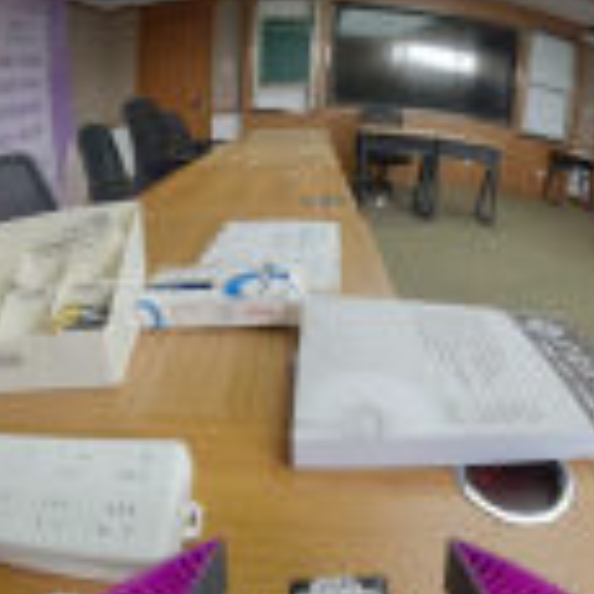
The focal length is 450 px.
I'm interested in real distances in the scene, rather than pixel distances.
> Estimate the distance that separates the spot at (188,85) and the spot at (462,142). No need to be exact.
3.3 m
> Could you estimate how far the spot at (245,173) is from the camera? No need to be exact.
1.2 m
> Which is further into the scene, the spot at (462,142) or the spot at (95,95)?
the spot at (95,95)
